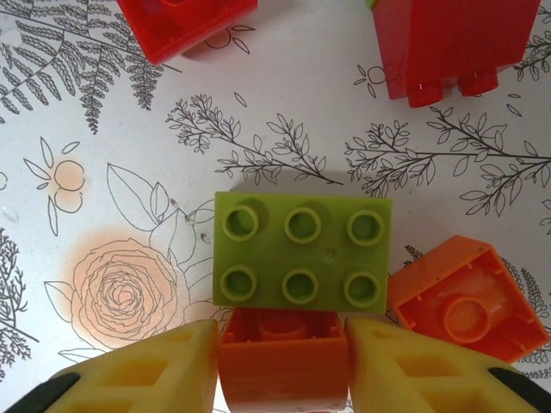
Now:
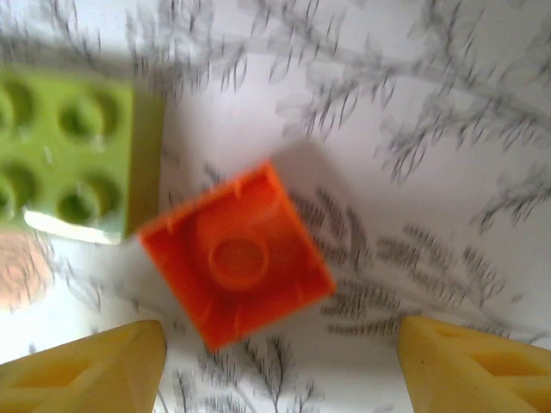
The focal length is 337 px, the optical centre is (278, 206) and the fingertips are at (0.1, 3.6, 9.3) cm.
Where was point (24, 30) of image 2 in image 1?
[270, 156]
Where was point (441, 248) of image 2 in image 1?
out of view
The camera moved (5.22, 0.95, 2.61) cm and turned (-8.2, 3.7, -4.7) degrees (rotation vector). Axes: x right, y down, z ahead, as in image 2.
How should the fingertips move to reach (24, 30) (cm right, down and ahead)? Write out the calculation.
In image 1: (270, 156)
Lens distortion: small
Corrected for the turn = (270, 156) rotated by (8.2, -3.7, 4.7) degrees = (254, 104)
Disparity in x = 254 − 24 = 230 px
Pixels from centre = 254 − 278 = -24 px
Depth = (focal length × move right − pixels from centre × move ahead) / disparity = (337 × 5.22 − (-24) × 2.61) / 230 = (1759.14 − (-62.64)) / 230 = 1821.78 / 230 = 7.9 cm
Right of the camera = (x − centre x) × depth / focal length = (24 − 278) × 7.9 / 337 = -6.0 cm
Down from the camera = (y − centre y) × depth / focal length = (30 − 206) × 7.9 / 337 = -4.1 cm
From the fingertips = (right, down, depth) − fingertips = (-6.0, -4.1, 7.9) − (0.1, 3.6, 9.3) = (-6.1, -7.7, -1.4) cm
Between the fingers? no
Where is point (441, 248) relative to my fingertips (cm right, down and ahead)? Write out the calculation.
In image 1: out of view, so can't triangulate
Depth by eye ≈ 9.0 cm
Right of the camera = (x − centre x) × depth / focal length = (441 − 278) × 9.0 / 337 = 4.4 cm
Down from the camera = (y − centre y) × depth / focal length = (248 − 206) × 9.0 / 337 = 1.1 cm
From the fingertips = (right, down, depth) − fingertips = (4.4, 1.1, 9.0) − (0.1, 3.6, 9.3) = (4.3, -2.5, -0.3) cm
Between the fingers? no
